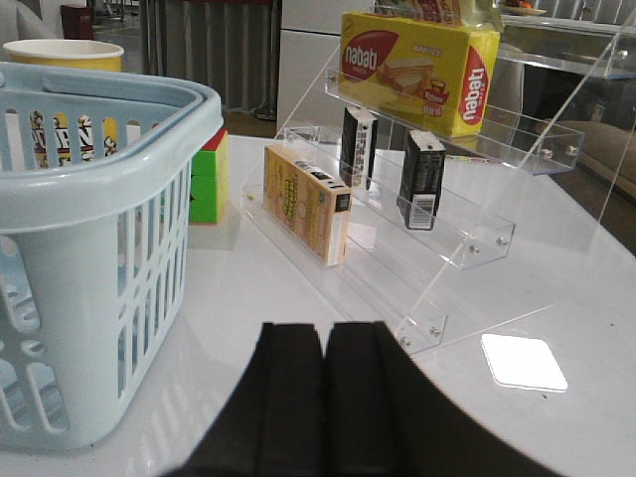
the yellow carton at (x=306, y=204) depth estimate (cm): 51
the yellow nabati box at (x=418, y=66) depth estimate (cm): 46
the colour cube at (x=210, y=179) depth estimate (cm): 55
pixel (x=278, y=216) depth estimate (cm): 58
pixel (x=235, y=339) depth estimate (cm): 40
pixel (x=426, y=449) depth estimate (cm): 7
